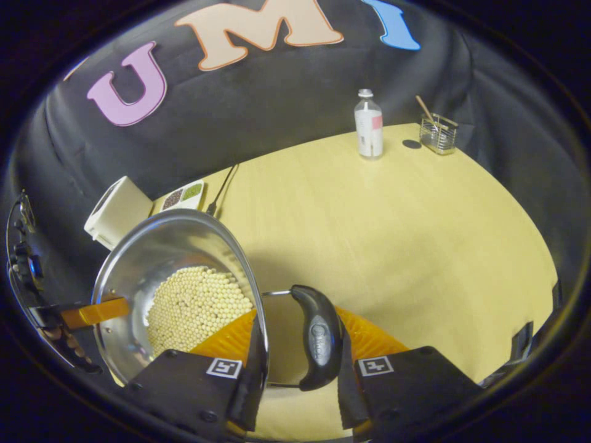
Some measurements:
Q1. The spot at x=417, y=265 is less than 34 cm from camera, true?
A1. Yes.

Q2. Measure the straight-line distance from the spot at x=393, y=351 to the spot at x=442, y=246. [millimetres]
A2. 266

